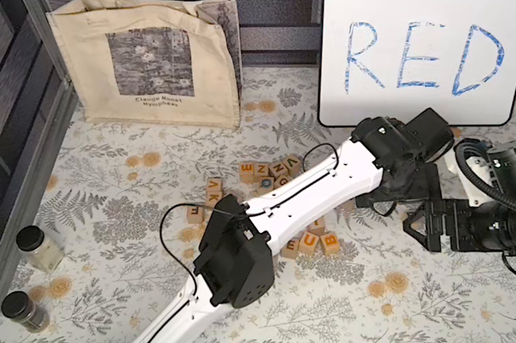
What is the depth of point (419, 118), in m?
0.703
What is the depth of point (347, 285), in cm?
89.1
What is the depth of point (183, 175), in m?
1.040
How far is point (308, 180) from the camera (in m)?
0.608
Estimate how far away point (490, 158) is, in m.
0.557
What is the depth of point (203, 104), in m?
1.088
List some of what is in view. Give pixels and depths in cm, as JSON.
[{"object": "beige canvas tote bag", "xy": [126, 57], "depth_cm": 100.8}]
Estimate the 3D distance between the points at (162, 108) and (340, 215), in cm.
46.2
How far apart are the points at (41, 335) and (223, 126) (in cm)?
53.2
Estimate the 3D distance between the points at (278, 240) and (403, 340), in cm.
41.2
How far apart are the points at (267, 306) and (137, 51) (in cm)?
55.7
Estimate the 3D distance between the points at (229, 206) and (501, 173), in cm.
31.8
